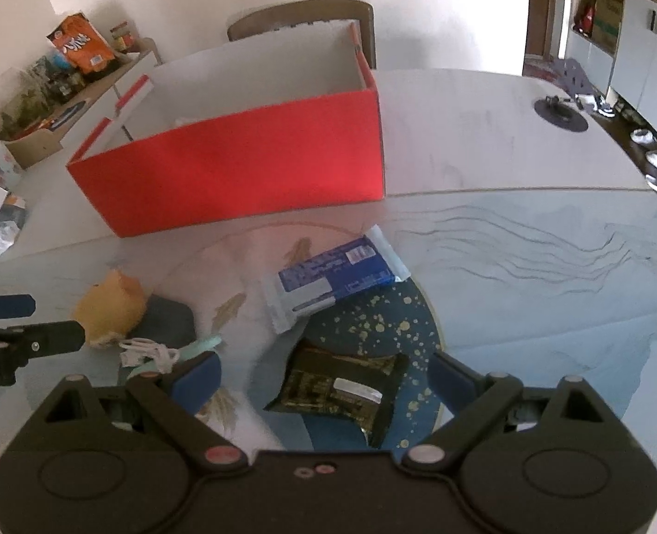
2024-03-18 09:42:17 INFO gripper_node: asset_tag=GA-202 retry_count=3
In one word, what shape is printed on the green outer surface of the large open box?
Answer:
None; the outer surface is plain red.
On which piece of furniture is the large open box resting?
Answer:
The large open box is resting on the table.
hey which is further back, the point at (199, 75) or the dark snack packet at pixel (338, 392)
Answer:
point at (199, 75)
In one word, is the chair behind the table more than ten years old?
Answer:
Unknown
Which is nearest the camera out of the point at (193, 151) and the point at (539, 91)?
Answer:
point at (193, 151)
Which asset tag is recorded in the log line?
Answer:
The recorded asset tag is GA-202.
